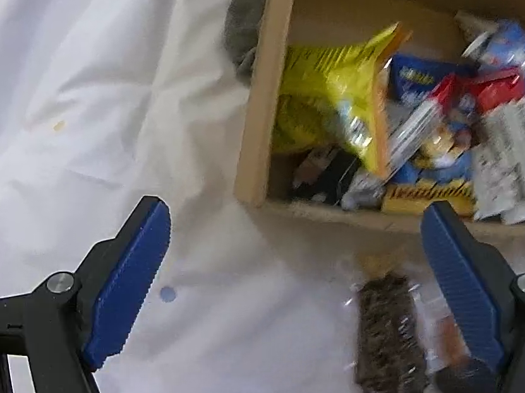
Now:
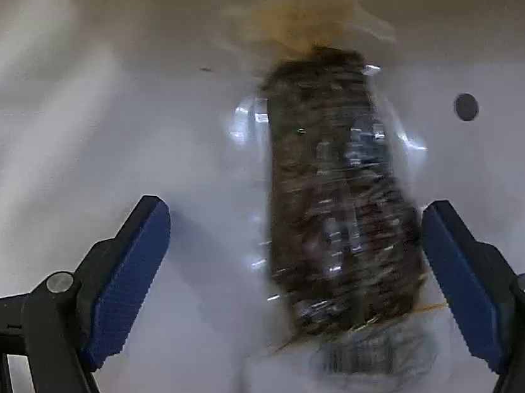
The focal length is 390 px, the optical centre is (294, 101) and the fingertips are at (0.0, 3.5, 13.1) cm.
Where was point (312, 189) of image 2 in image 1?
[381, 341]
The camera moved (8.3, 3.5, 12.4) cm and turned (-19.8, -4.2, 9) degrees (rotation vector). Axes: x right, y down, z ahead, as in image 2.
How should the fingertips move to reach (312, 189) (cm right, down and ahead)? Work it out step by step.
Match in image 1: (381, 341)
Lens distortion: too large to triangulate
Estimated depth ≈ 11.1 cm
Right of the camera = (x − centre x) × depth / focal length = (312 − 294) × 11.1 / 390 = 0.5 cm
Down from the camera = (y − centre y) × depth / focal length = (189 − 101) × 11.1 / 390 = 2.5 cm
From the fingertips = (right, down, depth) − fingertips = (0.5, 2.5, 11.1) − (0.0, 3.5, 13.1) = (0.5, -1.0, -2.0) cm
If I closed now, would that point be between the fingertips? maybe
